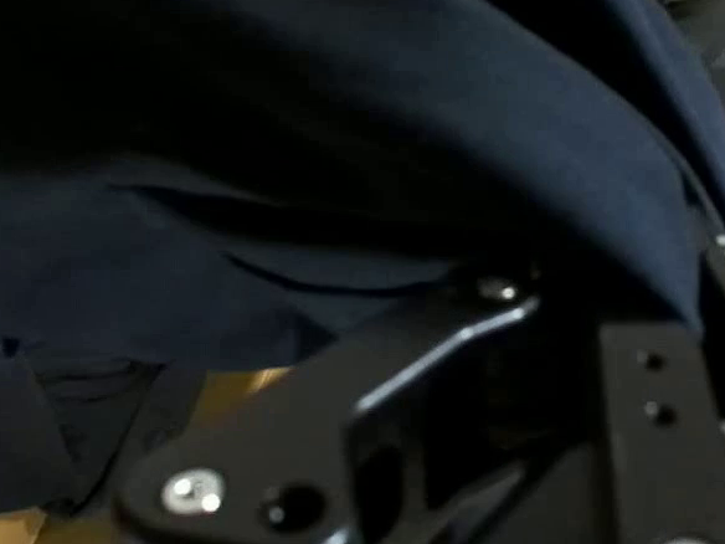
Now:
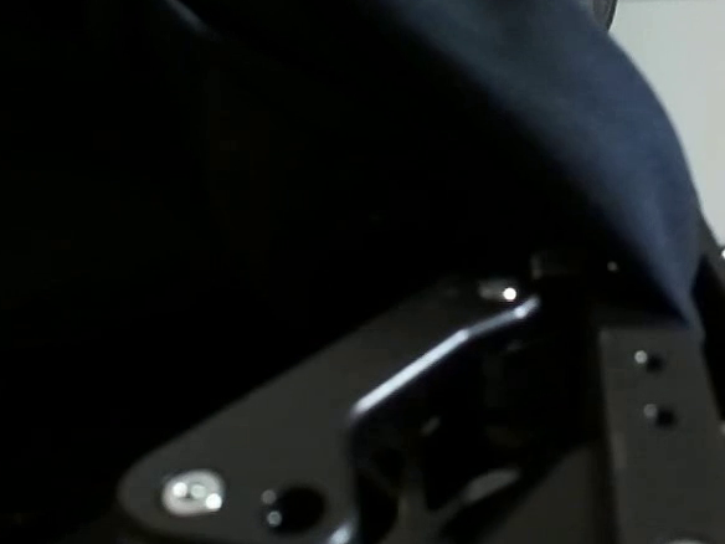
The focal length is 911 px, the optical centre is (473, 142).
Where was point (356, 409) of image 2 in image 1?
on the gripper
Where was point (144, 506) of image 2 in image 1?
on the gripper
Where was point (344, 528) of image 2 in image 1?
on the gripper
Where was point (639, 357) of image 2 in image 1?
on the gripper
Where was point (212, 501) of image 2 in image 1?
on the gripper
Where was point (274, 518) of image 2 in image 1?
on the gripper
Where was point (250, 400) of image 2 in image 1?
on the gripper
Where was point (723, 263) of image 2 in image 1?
on the gripper
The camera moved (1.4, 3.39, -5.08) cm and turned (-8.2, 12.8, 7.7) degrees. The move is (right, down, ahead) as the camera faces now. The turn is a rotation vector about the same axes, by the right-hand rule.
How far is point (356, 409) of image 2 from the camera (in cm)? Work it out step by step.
In image 1: it moves with the camera, so can't triangulate
Estimated depth ≈ 9.8 cm
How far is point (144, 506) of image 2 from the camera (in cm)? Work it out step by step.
In image 1: it moves with the camera, so can't triangulate
Estimated depth ≈ 8.4 cm
